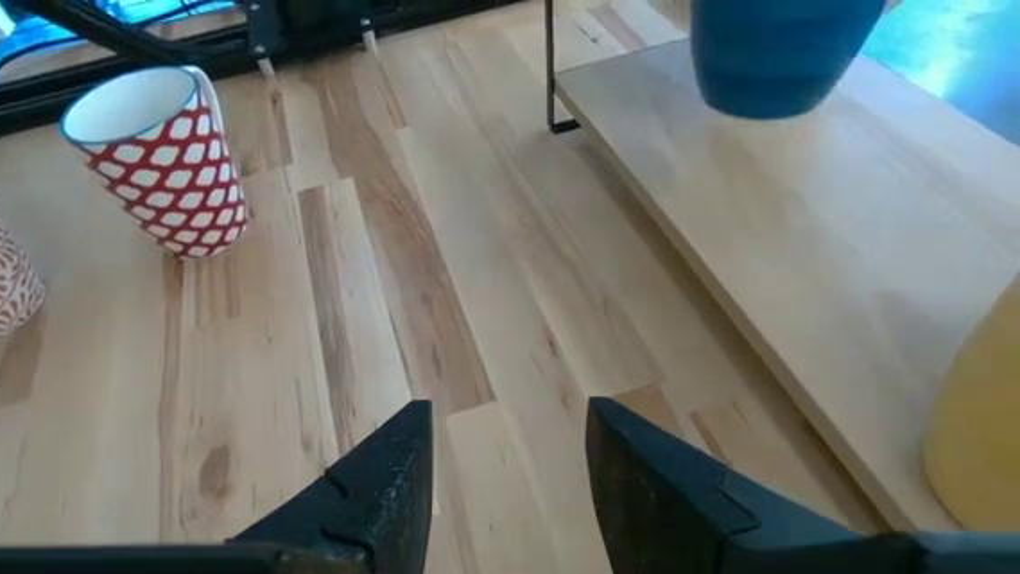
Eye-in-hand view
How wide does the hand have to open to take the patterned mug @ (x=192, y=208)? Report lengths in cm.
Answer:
~8.2 cm.
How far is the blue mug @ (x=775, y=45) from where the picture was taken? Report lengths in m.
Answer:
~0.251 m.
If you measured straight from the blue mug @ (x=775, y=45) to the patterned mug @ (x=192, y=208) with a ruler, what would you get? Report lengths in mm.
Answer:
~339 mm.
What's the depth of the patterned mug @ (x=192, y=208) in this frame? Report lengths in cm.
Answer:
~37.8 cm.
